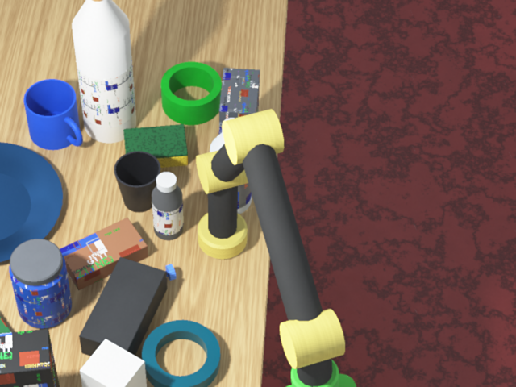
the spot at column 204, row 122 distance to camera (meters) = 2.18
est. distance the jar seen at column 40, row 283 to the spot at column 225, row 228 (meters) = 0.30
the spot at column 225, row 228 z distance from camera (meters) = 1.97
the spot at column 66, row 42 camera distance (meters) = 2.29
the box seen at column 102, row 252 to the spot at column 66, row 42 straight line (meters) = 0.49
